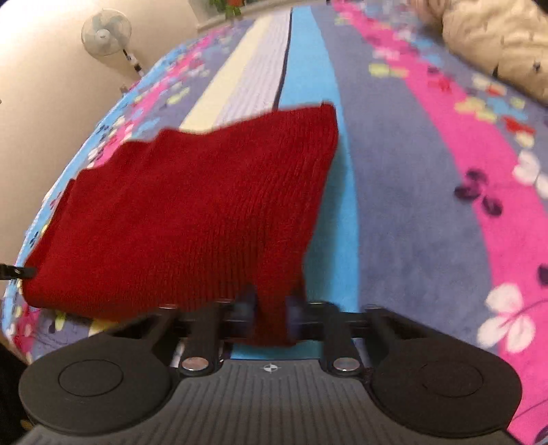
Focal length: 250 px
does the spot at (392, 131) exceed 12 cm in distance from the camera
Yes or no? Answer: yes
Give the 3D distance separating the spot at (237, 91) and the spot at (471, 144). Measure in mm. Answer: A straight line from the spot at (237, 91) to the spot at (471, 144) would be 447 mm long.
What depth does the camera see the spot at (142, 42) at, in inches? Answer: The spot at (142, 42) appears at a camera distance of 60.1 in.
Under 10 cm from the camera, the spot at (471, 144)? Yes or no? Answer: no
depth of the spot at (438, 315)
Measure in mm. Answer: Looking through the camera, the spot at (438, 315) is about 162 mm away.
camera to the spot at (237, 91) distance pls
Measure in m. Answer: From the viewpoint of this photo, the spot at (237, 91) is 0.485 m away.
